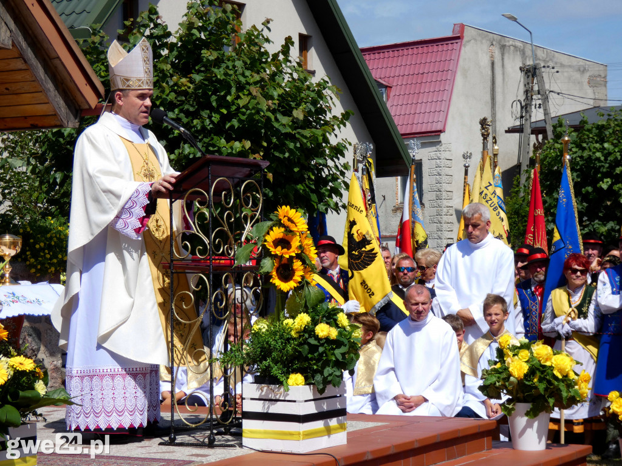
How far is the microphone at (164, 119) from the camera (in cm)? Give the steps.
Edge pixels: (153, 109), (183, 136)
Real span parallel to the image plane ≈ 25.5 cm
Apparent span = √((183 − 153)² + (136 − 109)²) = 40 px
Focal length ≈ 1700 px
Distance = focal length × real span ÷ apparent span = 1700 × 25.5 ÷ 40 = 1083.8 cm
